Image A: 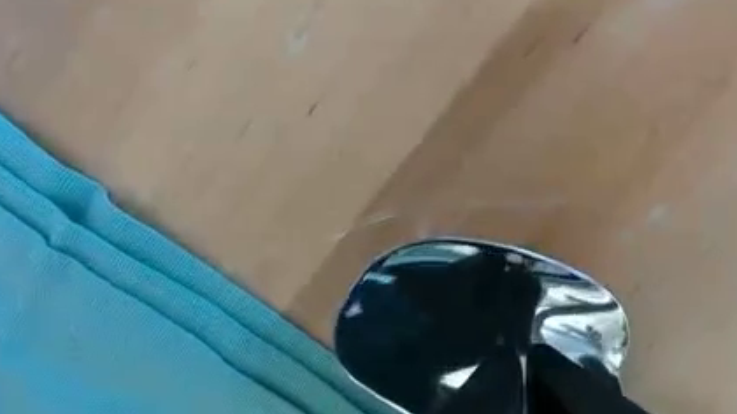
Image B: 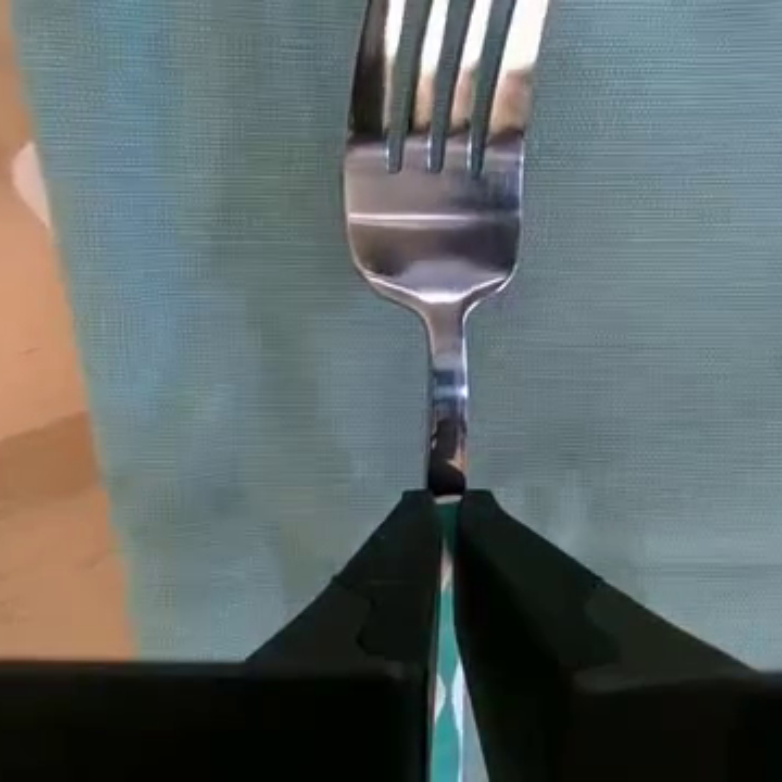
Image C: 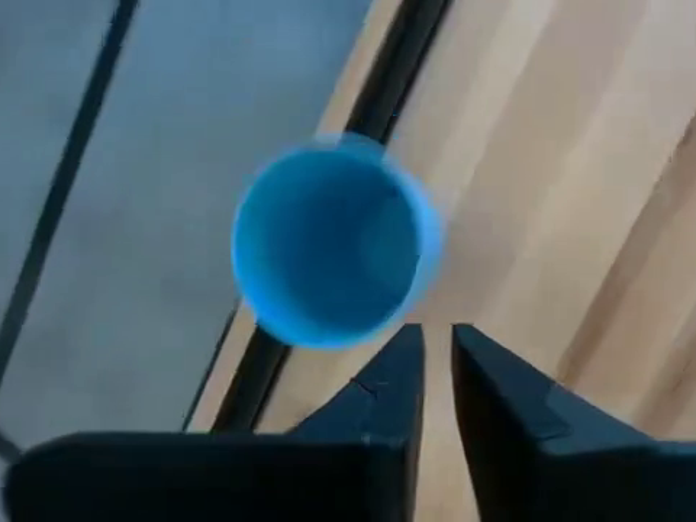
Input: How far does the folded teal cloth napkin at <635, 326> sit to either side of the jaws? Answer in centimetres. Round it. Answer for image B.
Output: Right: 4cm
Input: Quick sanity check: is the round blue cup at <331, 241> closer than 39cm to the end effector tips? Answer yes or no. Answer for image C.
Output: Yes
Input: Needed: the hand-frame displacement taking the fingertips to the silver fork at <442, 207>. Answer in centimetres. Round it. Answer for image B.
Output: Right: 0cm, then up: 5cm, then forward: 1cm
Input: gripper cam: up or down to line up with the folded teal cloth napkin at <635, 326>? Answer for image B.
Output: Up
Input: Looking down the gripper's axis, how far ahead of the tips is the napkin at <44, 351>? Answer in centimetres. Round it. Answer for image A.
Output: Approximately 1cm
